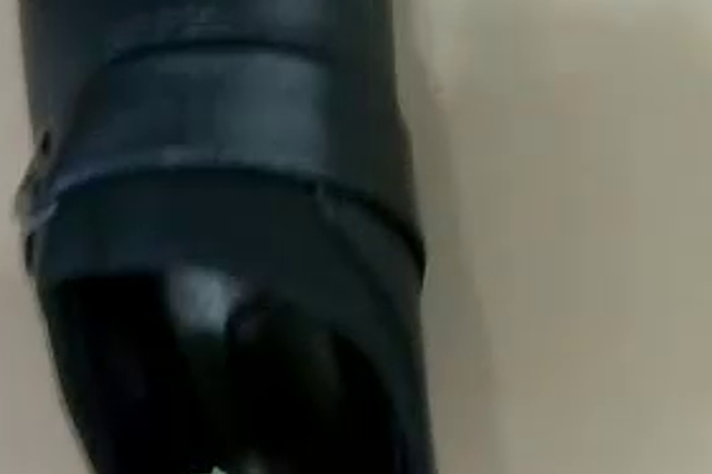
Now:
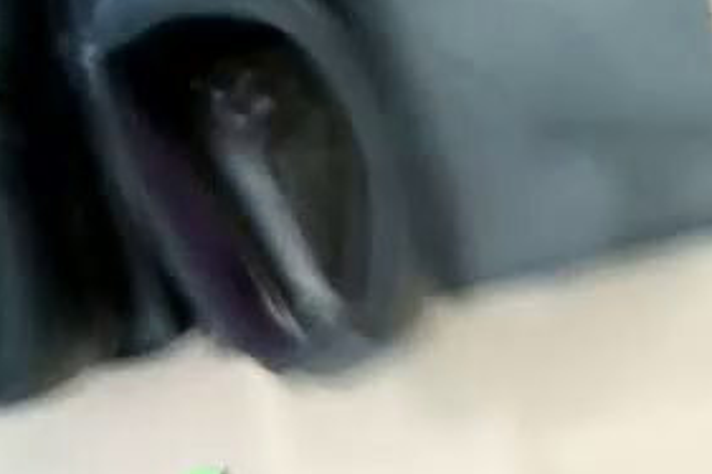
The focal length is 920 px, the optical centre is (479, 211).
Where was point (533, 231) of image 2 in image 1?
out of view
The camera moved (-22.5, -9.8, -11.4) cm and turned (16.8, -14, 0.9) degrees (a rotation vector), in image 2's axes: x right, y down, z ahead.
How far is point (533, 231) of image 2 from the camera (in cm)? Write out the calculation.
Same point in image 1: out of view, so can't triangulate
Depth by eye ≈ 32.4 cm
